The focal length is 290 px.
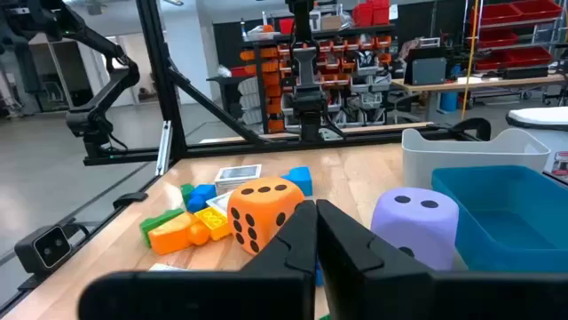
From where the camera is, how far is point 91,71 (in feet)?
15.533

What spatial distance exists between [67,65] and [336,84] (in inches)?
189.11

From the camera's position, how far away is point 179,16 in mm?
4874

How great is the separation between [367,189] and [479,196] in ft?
0.550

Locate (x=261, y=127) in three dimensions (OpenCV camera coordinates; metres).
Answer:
(-0.252, -0.361, 3.041)

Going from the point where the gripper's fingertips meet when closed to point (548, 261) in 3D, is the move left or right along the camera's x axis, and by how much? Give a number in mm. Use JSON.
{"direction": "right", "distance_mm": 218}

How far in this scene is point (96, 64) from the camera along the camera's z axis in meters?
4.734

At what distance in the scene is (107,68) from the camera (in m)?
0.922

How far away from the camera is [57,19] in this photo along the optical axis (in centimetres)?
67.3

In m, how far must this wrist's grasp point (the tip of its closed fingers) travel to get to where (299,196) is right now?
0.260

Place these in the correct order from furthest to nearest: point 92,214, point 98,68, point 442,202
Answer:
point 98,68 > point 92,214 > point 442,202

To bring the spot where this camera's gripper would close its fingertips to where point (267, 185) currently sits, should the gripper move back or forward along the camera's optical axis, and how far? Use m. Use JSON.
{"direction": "forward", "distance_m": 0.269}

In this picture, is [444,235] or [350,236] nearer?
[350,236]

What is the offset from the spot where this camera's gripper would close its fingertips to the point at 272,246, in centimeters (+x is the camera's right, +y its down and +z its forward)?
(-1.4, 0.2, -4.1)

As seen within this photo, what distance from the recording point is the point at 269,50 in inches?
99.15

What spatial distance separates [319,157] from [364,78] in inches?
69.93

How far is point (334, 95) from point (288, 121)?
434 mm

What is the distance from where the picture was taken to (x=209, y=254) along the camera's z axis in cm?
37.6

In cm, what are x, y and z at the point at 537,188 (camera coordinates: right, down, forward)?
(34.2, 3.7, 38.4)

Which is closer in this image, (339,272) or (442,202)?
(339,272)

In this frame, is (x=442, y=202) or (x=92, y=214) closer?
(x=442, y=202)

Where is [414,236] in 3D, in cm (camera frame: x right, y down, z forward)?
(12.6, 7.2, 27.8)

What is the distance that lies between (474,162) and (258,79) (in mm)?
2491

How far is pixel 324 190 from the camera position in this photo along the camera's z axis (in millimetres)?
524

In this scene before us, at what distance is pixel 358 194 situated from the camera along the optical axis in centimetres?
50.1

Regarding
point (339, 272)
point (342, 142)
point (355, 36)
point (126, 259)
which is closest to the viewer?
point (339, 272)

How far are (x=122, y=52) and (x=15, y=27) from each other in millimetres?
362
